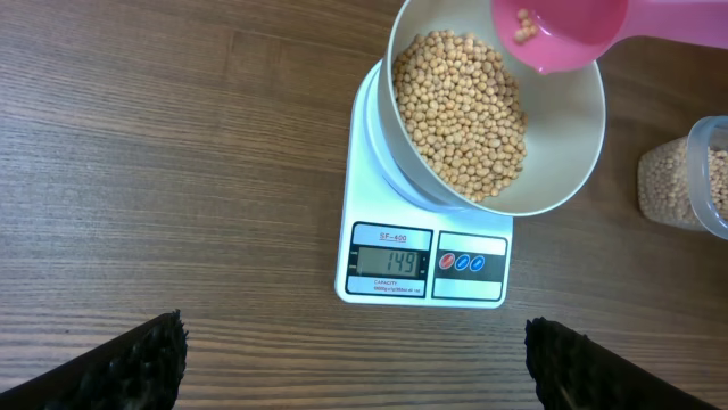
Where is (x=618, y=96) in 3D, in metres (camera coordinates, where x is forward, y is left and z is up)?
(0.414, -0.285, 0.124)

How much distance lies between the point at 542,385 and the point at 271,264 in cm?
21.6

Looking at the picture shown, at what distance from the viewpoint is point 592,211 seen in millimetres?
382

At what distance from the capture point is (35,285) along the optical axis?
9.13 inches

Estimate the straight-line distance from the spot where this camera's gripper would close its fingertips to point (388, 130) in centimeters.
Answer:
15.8

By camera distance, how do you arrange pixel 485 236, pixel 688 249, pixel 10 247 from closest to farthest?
1. pixel 10 247
2. pixel 485 236
3. pixel 688 249

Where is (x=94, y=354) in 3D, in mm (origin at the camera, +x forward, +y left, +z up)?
(69, 51, -28)

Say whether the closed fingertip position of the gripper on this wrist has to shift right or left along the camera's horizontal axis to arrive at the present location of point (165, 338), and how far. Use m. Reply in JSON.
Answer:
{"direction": "left", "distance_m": 0.046}

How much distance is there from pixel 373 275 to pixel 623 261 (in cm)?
28.7

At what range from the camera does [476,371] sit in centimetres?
32.0

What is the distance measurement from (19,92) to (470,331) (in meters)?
0.378

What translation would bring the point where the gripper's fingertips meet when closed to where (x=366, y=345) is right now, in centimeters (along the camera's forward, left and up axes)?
(19.8, -0.1, -7.7)

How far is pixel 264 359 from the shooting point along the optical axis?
269 mm

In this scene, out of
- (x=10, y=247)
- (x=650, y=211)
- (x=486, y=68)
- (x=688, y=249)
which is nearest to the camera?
(x=10, y=247)

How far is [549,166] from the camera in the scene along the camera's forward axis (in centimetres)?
27.7

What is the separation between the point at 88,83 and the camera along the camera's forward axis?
0.833 feet

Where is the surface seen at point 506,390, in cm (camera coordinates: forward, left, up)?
(32.7, -12.5, -16.4)

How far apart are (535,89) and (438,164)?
0.116 m

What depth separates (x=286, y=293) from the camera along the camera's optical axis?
0.914 feet

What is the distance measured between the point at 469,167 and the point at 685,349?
0.352 m

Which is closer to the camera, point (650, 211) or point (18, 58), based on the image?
point (18, 58)

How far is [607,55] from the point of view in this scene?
41.7 centimetres

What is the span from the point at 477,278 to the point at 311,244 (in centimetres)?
14.2

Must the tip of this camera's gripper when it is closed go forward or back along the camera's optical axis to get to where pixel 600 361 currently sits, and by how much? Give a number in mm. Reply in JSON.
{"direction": "back", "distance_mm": 23}

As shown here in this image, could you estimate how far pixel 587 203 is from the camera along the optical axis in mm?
381

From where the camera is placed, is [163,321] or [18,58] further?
[18,58]
